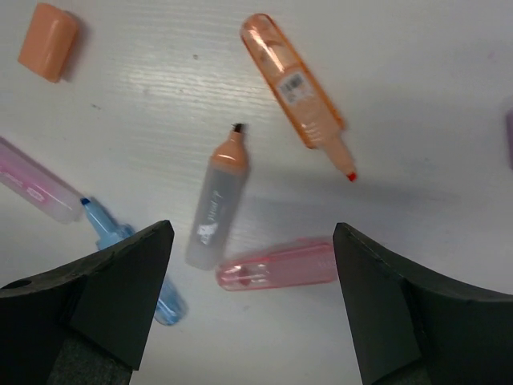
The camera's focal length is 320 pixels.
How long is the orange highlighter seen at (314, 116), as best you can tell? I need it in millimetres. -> 114 millimeters
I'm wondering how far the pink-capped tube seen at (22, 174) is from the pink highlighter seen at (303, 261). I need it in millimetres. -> 204 millimeters
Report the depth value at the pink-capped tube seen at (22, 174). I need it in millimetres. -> 218 millimeters
